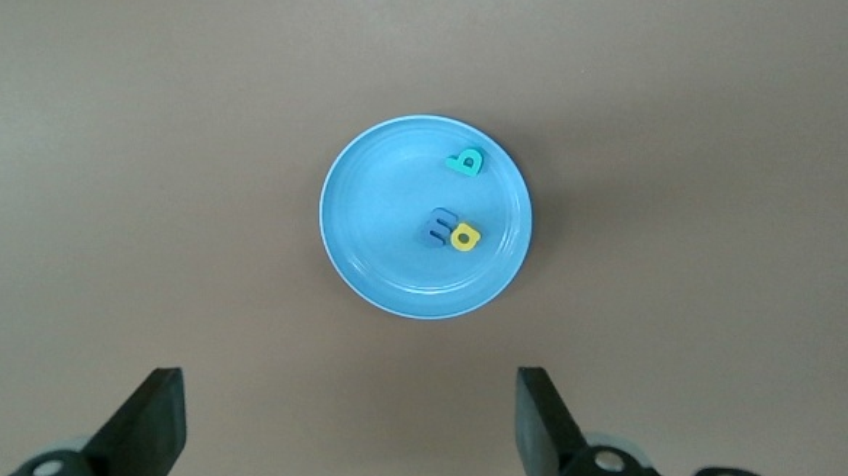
The end effector points straight at the blue plate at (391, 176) after shifting 0.5 inches to the right and 0.8 inches up.
Only counting the approach direction, the blue plate is forward of the fingertip plane by 14.8 inches.
